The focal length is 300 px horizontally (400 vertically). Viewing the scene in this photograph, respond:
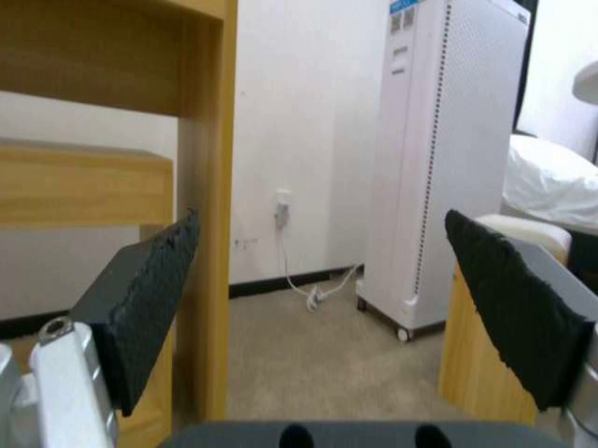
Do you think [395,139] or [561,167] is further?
[561,167]

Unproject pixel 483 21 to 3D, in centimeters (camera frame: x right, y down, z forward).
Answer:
(66.2, -54.8, 107.1)

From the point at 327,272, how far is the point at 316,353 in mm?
641

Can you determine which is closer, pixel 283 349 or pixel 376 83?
pixel 283 349

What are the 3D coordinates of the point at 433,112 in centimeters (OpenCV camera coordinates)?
(46.4, -29.2, 104.1)

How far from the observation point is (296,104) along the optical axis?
4.577ft

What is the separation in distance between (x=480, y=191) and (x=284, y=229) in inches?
33.38

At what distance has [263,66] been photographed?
128.4 centimetres

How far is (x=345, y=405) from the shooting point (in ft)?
2.76

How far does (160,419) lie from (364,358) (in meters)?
0.67

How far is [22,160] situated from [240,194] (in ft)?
2.90

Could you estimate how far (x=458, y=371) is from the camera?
2.803 ft

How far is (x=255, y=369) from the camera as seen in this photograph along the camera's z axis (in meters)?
0.93

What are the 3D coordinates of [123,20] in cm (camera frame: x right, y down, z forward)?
(-40.8, -35.5, 69.4)

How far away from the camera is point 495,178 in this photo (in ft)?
4.04

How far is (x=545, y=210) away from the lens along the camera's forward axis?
167.8 cm

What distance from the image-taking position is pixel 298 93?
1389 mm

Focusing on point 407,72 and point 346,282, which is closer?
point 407,72

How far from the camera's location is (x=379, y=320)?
1.30 m

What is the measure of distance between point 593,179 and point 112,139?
2187mm

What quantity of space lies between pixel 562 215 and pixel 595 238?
16.5 cm
